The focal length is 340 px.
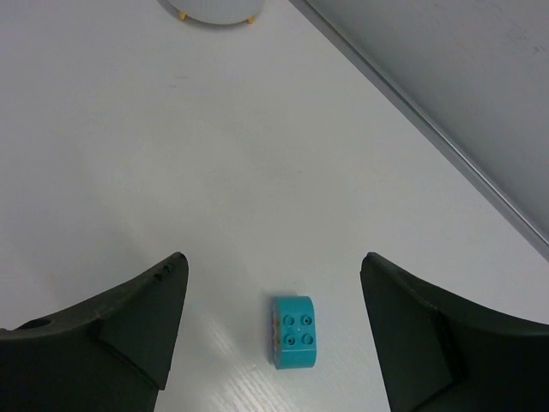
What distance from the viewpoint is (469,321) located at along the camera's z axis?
0.072m

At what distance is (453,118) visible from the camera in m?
0.484

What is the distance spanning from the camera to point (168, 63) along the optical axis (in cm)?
39.8

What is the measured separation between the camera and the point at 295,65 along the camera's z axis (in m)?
0.445

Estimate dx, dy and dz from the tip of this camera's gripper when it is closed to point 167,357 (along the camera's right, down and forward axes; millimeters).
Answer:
(-37, 30, -29)

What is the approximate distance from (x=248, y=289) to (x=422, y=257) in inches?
8.03

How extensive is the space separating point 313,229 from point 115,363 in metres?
0.294

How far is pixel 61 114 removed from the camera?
13.57 inches

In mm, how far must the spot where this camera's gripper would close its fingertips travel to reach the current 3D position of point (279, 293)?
193

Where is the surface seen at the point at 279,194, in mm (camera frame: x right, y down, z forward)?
(1, -15, 370)

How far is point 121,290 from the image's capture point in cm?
10.0

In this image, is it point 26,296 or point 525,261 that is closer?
point 26,296

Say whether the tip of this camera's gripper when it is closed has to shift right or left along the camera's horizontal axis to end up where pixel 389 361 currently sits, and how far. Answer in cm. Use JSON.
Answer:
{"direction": "right", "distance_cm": 3.9}

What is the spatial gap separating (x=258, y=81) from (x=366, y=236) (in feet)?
0.753

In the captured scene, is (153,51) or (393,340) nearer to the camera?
(393,340)

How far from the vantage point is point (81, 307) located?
0.288ft

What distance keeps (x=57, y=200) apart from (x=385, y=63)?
473 mm

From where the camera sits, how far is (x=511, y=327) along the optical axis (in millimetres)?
66

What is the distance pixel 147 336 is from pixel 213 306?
218 millimetres

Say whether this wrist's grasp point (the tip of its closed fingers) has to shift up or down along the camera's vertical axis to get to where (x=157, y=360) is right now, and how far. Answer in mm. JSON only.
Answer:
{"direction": "down", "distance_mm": 27}

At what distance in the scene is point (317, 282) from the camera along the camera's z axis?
34.5cm

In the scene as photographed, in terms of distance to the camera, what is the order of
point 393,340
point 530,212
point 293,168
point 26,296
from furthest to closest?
point 530,212 → point 293,168 → point 26,296 → point 393,340

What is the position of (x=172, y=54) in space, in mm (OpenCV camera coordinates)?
(-128, -185, 404)

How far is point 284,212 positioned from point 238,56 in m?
0.215

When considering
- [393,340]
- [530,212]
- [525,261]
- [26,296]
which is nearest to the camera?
[393,340]

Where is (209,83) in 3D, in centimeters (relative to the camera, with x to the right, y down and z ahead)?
(-8.2, -14.9, 40.2)
